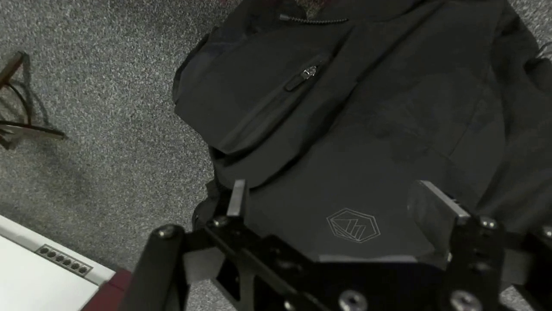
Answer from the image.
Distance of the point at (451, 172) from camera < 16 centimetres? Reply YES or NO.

NO

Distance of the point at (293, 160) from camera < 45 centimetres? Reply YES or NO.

YES

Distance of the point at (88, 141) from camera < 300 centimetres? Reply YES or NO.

YES

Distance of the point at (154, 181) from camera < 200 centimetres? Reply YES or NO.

YES

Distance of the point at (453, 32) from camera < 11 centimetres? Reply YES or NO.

NO

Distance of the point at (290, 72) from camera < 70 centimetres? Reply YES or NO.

YES

